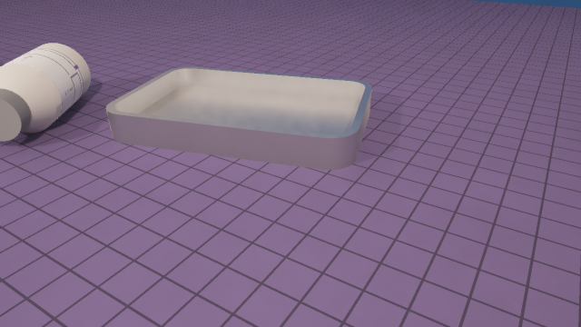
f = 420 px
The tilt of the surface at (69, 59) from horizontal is 50 deg.
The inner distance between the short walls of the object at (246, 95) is 0.16 metres.
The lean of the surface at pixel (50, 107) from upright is 8 deg.
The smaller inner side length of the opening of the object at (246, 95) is 0.10 metres.
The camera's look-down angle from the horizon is 29 deg.
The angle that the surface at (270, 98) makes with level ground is 0 deg.
